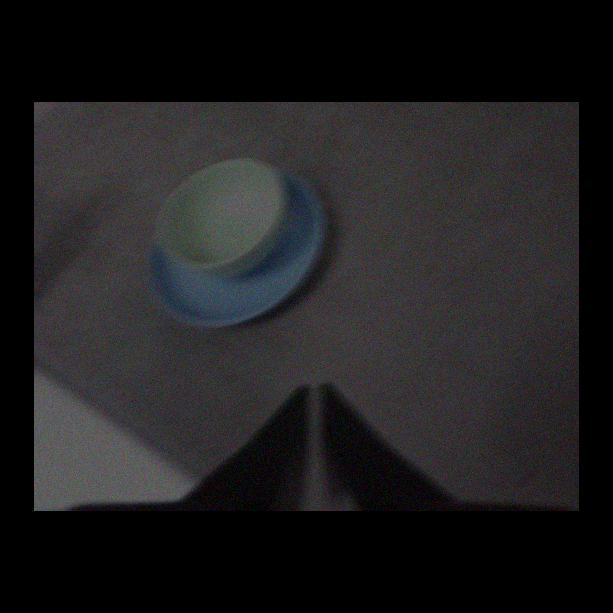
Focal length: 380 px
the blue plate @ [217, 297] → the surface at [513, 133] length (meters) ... 0.367
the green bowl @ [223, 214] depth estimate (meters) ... 0.445
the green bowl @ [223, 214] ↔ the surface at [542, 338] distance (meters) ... 0.346
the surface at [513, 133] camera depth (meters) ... 0.419
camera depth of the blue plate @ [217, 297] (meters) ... 0.411
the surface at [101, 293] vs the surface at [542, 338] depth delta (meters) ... 0.143
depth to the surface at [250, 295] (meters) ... 0.400
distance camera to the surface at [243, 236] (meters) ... 0.437
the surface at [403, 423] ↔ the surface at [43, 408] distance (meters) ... 0.372
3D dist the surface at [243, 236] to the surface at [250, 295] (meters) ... 0.078
